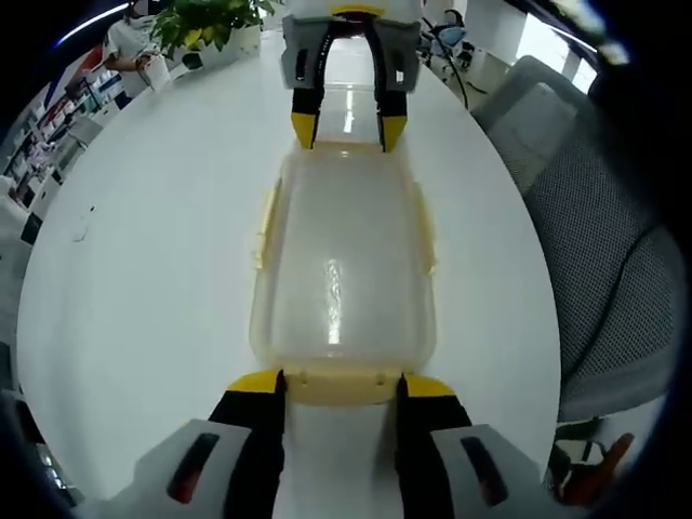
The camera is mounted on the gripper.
How far away from the viewer does point x=429, y=84 sit in inches? Digits only. -> 11.9
So is the end latch at x=337, y=391 further from the camera than 2 in, would you say? Yes or no? -> yes
What's the camera's distance to point x=165, y=203 in inches? Digits only. -> 7.0
Which sits closer to the camera, point x=395, y=188 or point x=348, y=402, in this frame? -> point x=348, y=402
please estimate depth for point x=271, y=185
Give it in inches. Digits only. -> 7.1
